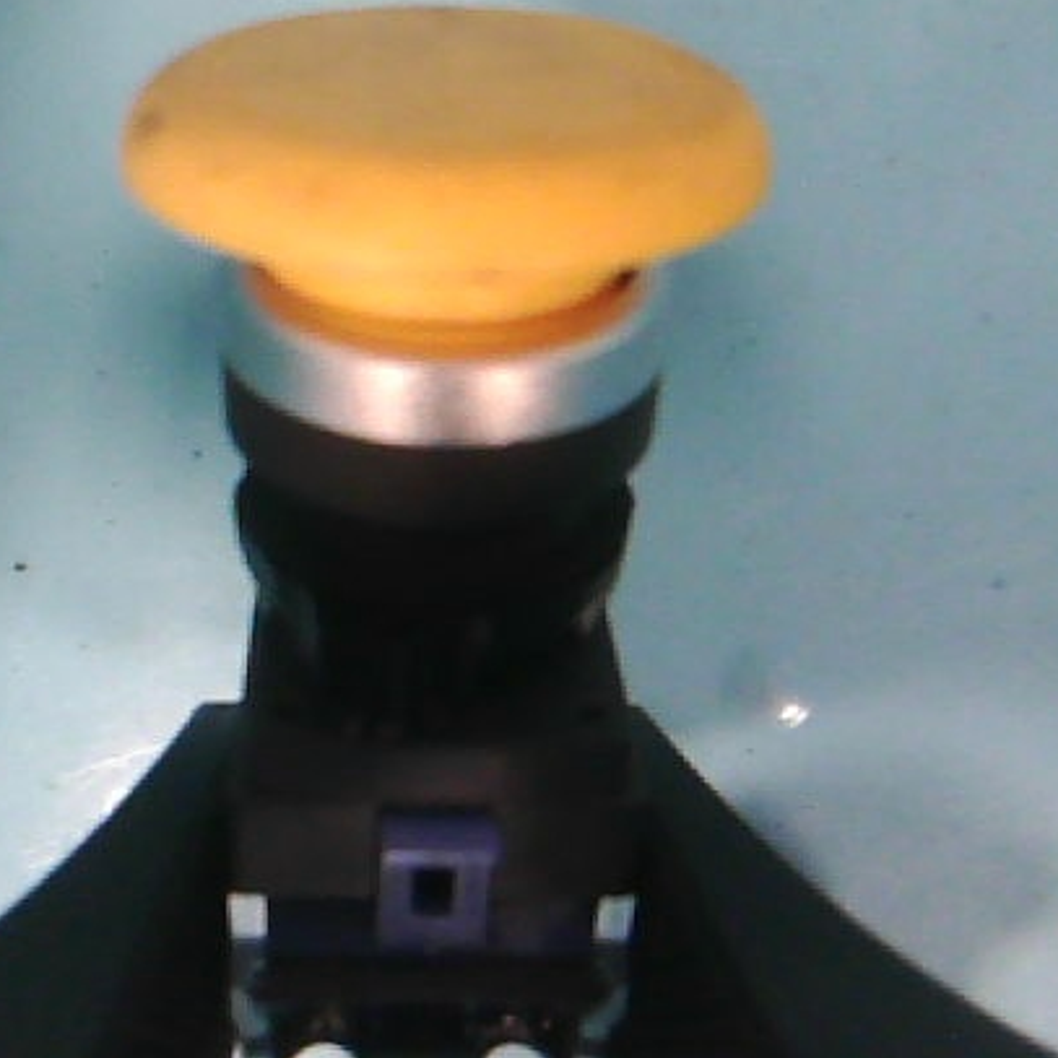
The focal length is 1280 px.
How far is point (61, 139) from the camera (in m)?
0.154
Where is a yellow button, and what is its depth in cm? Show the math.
Location: (448, 287)
Endpoints: (126, 172), (768, 172)
Apparent span = 768 - 126 = 642 px
Physical span ≈ 4.3 cm
Depth = focal length × physical span / apparent span = 1280 × 4.3 / 642 = 8.6 cm
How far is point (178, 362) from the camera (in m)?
0.158
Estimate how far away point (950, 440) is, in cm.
15.1
